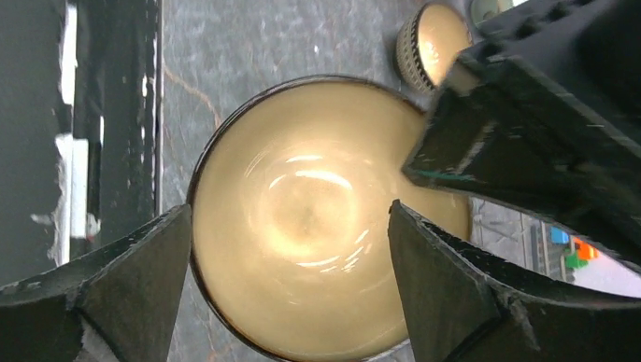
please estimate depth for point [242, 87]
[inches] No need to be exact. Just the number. 14
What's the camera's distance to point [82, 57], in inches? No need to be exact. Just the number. 11
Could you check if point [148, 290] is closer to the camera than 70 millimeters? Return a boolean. false
